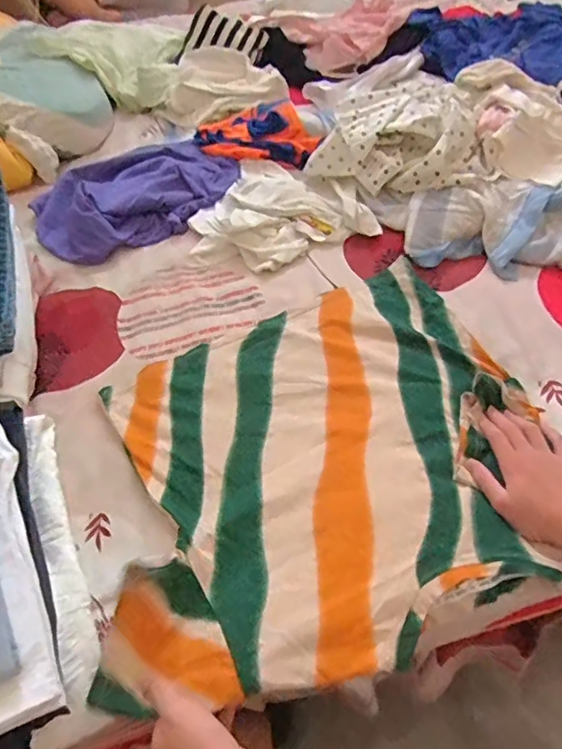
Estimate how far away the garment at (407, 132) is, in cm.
98.1
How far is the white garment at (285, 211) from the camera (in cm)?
95.0
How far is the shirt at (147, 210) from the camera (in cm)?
100.7
